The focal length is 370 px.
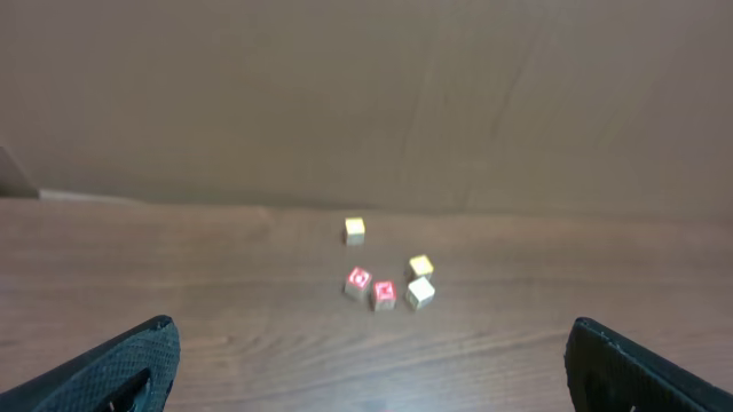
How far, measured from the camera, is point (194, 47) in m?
0.488

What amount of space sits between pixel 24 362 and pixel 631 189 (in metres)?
0.999

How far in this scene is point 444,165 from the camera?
0.649 metres

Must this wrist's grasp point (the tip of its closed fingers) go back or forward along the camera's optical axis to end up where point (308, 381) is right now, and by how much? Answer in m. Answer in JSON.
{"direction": "forward", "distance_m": 0.375}

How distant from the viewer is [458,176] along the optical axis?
0.671m

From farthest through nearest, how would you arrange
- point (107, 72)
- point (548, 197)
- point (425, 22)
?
1. point (548, 197)
2. point (107, 72)
3. point (425, 22)

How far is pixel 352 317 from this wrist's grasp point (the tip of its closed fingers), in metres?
0.465

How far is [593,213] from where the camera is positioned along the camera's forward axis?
2.528 feet

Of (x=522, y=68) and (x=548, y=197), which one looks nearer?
(x=522, y=68)

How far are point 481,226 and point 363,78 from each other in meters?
0.364

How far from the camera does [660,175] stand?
705mm

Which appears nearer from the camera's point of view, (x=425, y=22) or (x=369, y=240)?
(x=425, y=22)

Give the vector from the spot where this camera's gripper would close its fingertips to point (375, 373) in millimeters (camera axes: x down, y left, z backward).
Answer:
(186, -10, -393)

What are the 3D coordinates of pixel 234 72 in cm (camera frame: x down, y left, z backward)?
(-18.7, 18.6, -51.5)

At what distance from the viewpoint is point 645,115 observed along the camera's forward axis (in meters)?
0.604

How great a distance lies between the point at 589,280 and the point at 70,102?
87.8cm

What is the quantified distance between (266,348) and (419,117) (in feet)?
1.316

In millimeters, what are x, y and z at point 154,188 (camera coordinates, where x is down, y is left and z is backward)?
(-33, 382, -660)

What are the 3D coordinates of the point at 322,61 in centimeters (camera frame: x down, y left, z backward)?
(-20.0, 6.3, -50.9)

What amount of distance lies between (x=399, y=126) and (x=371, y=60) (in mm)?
116

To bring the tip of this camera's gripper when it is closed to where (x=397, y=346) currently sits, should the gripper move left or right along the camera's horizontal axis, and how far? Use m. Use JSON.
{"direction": "right", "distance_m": 0.043}

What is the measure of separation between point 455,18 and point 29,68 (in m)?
0.577

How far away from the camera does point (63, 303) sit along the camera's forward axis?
0.503 m

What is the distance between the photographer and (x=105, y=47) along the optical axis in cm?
48.5

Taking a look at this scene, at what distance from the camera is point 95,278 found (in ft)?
1.755

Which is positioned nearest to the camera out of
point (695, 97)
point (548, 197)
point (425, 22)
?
point (425, 22)

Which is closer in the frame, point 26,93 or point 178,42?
point 178,42
